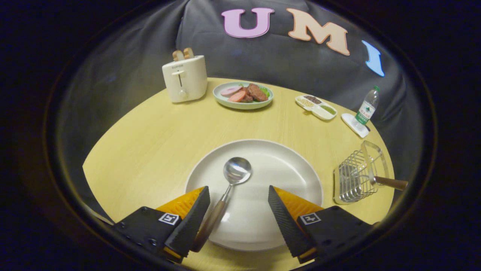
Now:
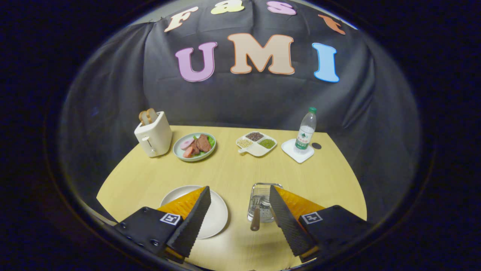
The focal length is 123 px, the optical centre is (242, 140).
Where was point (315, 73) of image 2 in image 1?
[367, 63]
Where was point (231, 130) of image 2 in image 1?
[281, 90]
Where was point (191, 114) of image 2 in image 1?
[231, 69]
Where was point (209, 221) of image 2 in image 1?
hidden
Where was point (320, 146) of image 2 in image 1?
[369, 129]
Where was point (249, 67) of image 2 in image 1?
[308, 37]
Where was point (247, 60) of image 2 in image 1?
[307, 31]
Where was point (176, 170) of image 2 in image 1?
[216, 119]
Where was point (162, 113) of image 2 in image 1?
[201, 56]
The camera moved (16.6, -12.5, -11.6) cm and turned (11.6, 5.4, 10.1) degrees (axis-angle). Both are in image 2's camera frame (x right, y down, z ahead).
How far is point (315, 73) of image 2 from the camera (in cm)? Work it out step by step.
Same point in image 1: (367, 63)
Lens distortion: too large to triangulate
Estimated depth ~ 52.2 cm
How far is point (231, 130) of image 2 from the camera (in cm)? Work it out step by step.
Same point in image 1: (281, 90)
Lens distortion: too large to triangulate
Estimated depth ~ 72.5 cm
